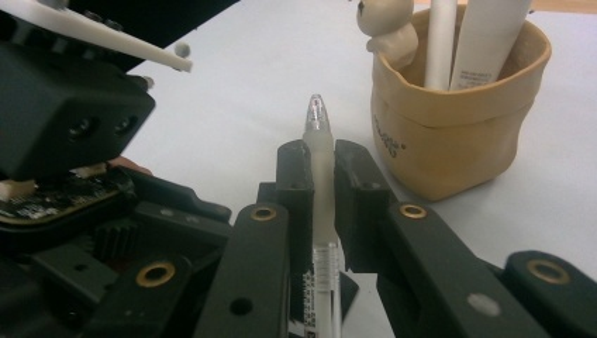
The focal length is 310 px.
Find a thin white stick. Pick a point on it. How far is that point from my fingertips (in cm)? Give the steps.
Where the fingertips would meet: at (322, 186), depth ≈ 11.2 cm
Thin white stick: at (440, 42), depth ≈ 15.4 cm
Forward = object depth - fingertip depth = 15.4 - 11.2 = 4.2 cm
Right of the fingertips ≈ 6.3 cm
Down from the fingertips ≈ -7.0 cm
Straight-line distance = √(forward² + right² + down²) = √(4.2² + 6.3² + (-7.0)²) = 10.3 cm
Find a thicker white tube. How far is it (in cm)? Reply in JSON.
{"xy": [485, 37], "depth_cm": 13.2}
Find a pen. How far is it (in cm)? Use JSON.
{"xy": [321, 185], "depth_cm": 9.0}
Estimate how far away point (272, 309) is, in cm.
4.6
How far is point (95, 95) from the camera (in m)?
0.094
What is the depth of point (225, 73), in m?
0.344
